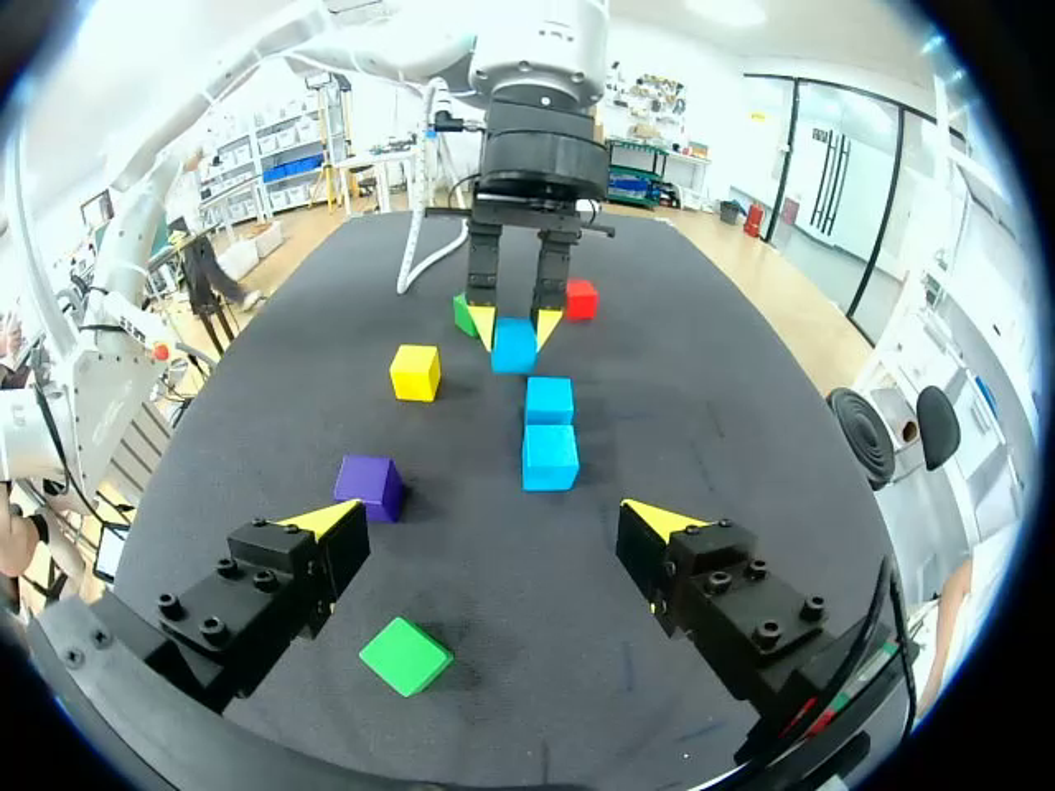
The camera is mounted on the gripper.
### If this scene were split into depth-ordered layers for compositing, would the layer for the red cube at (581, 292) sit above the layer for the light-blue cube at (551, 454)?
no

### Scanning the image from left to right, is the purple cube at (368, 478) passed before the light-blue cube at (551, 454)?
yes

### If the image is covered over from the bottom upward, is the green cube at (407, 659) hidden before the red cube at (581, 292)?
yes

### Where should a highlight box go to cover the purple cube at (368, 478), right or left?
left

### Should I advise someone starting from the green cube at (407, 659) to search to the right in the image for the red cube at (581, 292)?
yes

